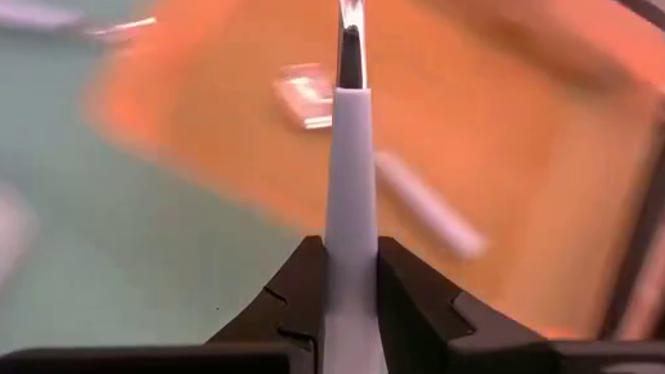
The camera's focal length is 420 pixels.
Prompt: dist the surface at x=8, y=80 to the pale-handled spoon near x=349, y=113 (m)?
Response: 0.238 m

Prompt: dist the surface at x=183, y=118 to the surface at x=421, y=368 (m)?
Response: 0.217 m

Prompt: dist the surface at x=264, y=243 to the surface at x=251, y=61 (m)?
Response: 0.114 m

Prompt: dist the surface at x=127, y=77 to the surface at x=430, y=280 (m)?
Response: 0.233 m

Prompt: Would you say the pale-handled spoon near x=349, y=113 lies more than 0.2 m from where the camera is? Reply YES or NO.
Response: NO

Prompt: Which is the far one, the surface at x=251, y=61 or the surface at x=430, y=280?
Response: The surface at x=251, y=61

